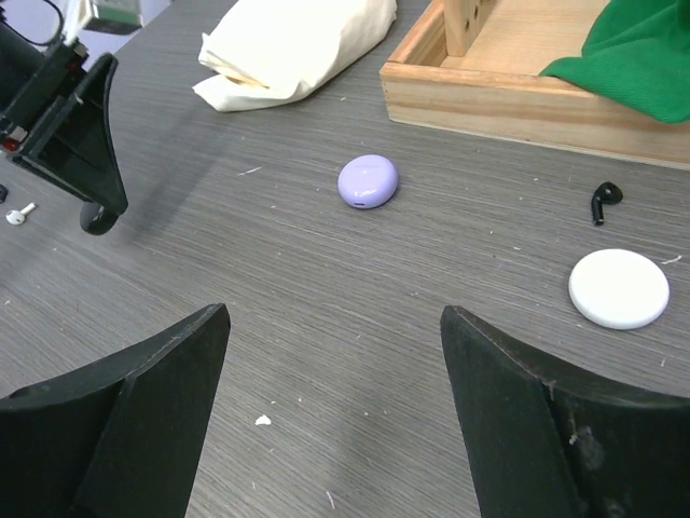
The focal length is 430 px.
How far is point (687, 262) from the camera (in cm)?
25.0
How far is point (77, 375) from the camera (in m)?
0.087
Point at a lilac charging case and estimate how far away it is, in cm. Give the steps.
Position in the image: (368, 182)
Endpoints: (339, 191), (397, 172)
Span in the image = sqrt((397 - 339)**2 + (191 - 172)**2) = 61 px
Real span ~ 4.8 cm
Depth = focal length * real span / span in the image = 430 * 4.8 / 61 = 33.8 cm
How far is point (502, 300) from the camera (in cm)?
27.1
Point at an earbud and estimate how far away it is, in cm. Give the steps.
Position in the image: (607, 194)
Endpoints: (593, 215), (616, 186)
Span in the image = sqrt((616 - 593)**2 + (215 - 186)**2) = 37 px
Real span ~ 2.6 cm
Depth = focal length * real span / span in the image = 430 * 2.6 / 37 = 30.2 cm
